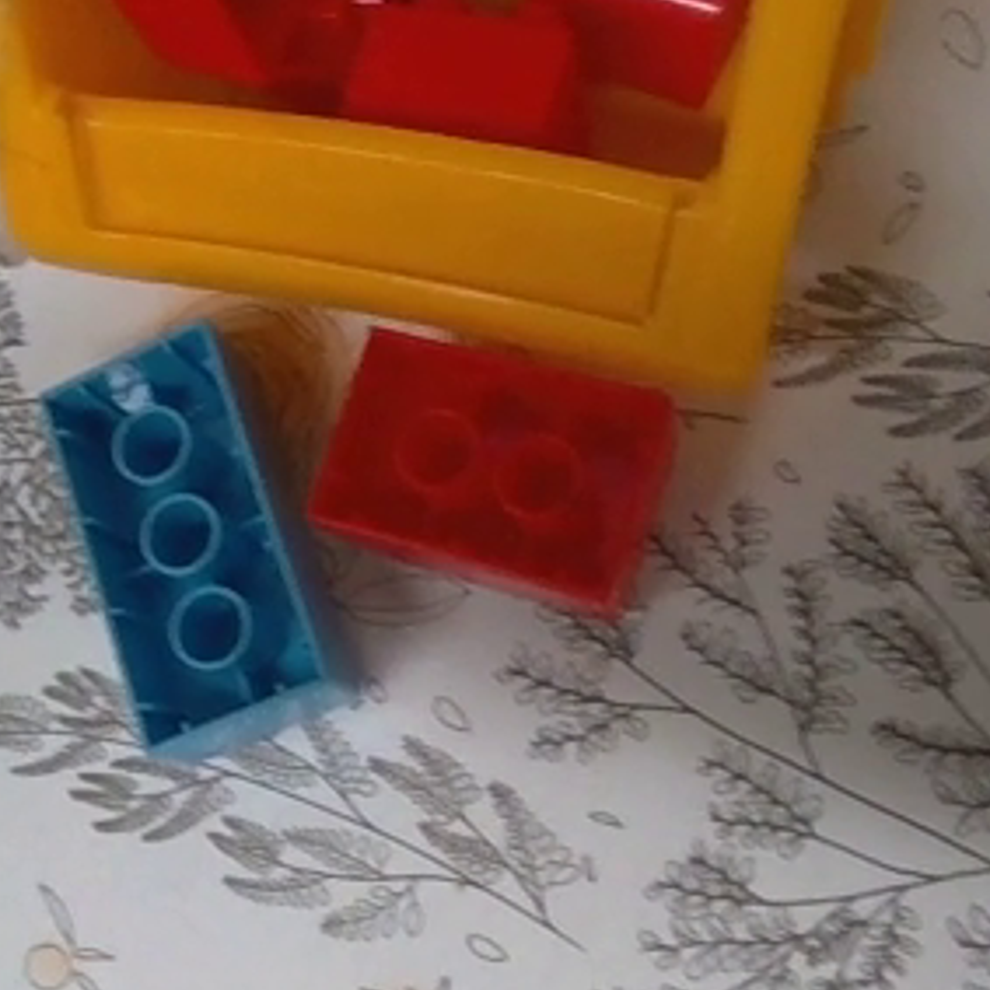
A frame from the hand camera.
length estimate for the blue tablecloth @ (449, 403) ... no blue tablecloth visible
